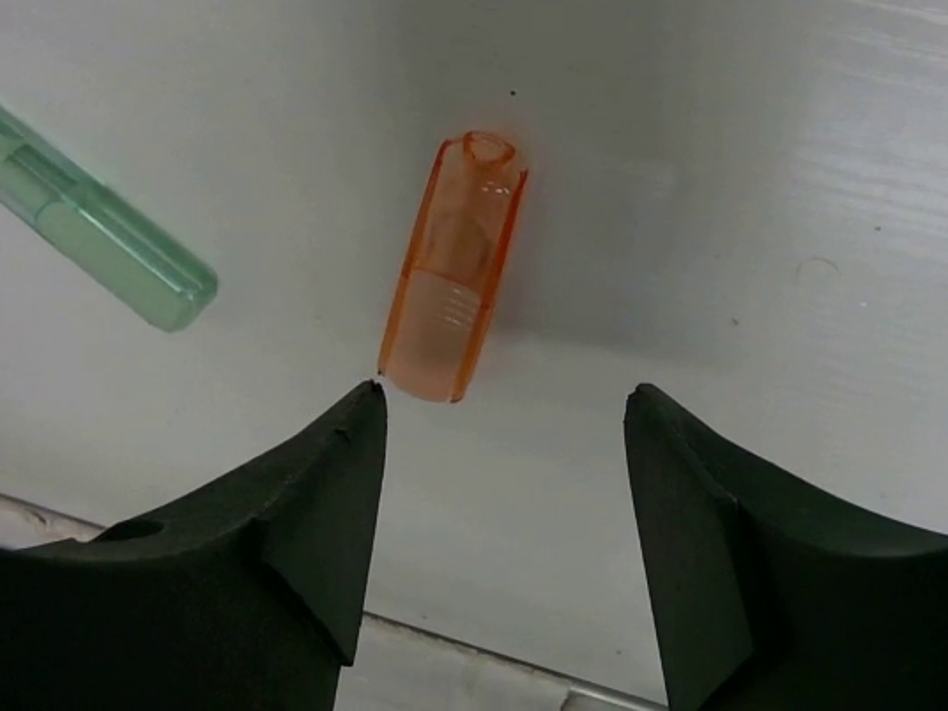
1. Does the left side of the frame lie nearer to the green stub located at (82, 211) than the right side does?
yes
2. Would choosing the green stub located at (82, 211) be an error if the request was for whichever of the green stub located at (82, 211) and the salmon stub located at (455, 266) is further left in the image?
no
